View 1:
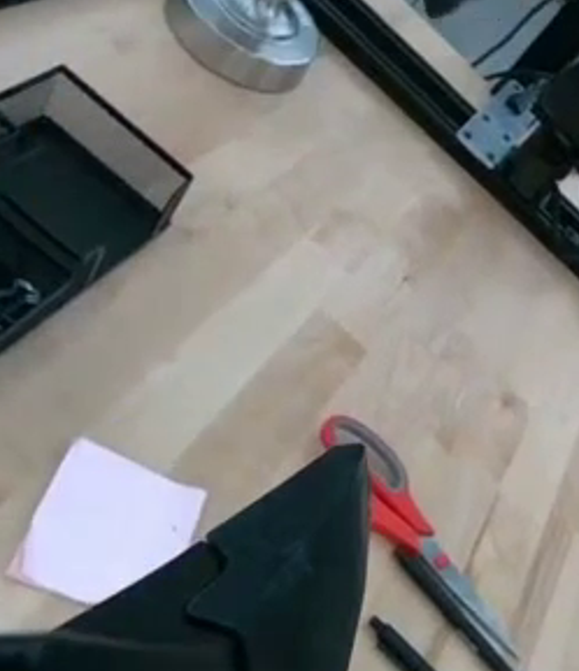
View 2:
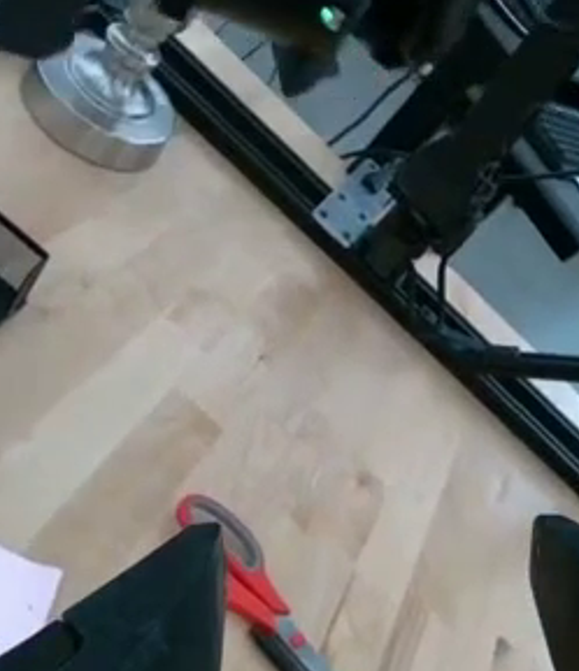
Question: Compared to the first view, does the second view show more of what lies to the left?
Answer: No

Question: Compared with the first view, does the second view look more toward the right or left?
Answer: Right

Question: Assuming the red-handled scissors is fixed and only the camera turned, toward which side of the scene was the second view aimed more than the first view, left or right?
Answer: Right

